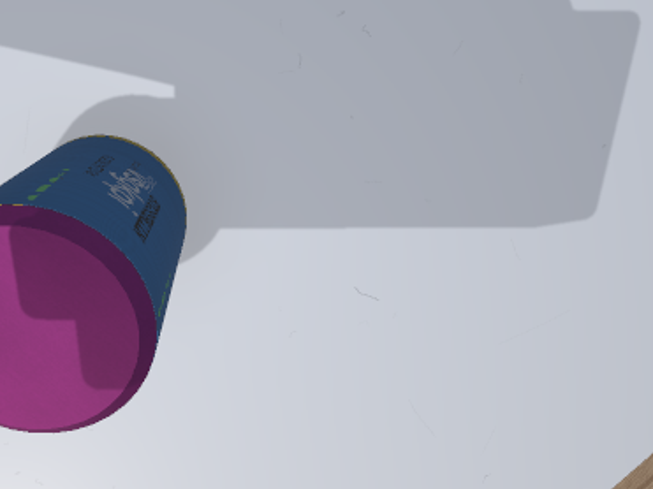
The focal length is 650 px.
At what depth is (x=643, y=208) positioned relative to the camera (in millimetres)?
305

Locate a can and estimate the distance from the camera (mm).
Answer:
(50,287), 156 mm

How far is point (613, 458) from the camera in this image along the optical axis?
0.348 meters

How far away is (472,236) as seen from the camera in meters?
0.299

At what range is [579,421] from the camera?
33.8cm

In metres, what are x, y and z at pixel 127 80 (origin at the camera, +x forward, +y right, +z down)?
(0.260, -0.079, -0.064)

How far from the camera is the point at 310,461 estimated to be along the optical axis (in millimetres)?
326

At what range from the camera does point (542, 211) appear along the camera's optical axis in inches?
11.79

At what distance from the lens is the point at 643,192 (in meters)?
0.303

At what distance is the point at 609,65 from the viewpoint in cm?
28.4
